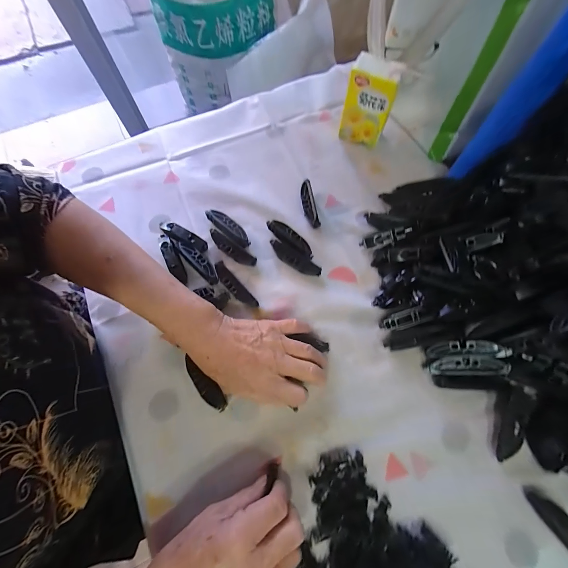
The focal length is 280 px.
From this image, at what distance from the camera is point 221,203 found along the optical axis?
420 millimetres

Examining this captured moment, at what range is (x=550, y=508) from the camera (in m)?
0.278

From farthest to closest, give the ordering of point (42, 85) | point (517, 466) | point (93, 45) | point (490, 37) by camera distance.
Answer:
1. point (42, 85)
2. point (93, 45)
3. point (490, 37)
4. point (517, 466)

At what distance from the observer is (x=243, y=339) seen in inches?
11.57

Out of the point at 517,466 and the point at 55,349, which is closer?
the point at 55,349

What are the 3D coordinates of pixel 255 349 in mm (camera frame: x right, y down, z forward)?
(-30, 68, 290)

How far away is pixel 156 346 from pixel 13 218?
188mm

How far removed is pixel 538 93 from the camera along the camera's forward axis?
29.7 cm

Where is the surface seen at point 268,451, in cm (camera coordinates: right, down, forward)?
(-1.7, 18.0, 29.8)

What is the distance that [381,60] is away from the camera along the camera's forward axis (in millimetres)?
373

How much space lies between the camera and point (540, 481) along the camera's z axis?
287 mm

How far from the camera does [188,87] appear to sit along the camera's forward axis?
87.5cm

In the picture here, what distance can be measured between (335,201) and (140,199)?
0.975 feet

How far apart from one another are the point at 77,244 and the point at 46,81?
1.809 metres

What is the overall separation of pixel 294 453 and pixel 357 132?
1.513 feet

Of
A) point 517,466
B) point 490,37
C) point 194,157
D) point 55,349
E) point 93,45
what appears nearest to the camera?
point 55,349

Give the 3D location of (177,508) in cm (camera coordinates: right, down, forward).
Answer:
(-10.8, 22.7, 28.1)

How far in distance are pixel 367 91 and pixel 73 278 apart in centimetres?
43.7

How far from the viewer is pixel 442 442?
1.003ft

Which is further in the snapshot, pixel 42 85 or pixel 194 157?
pixel 42 85

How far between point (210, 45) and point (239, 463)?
37.62 inches

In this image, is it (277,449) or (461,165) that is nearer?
(277,449)

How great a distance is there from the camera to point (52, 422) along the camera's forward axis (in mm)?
256
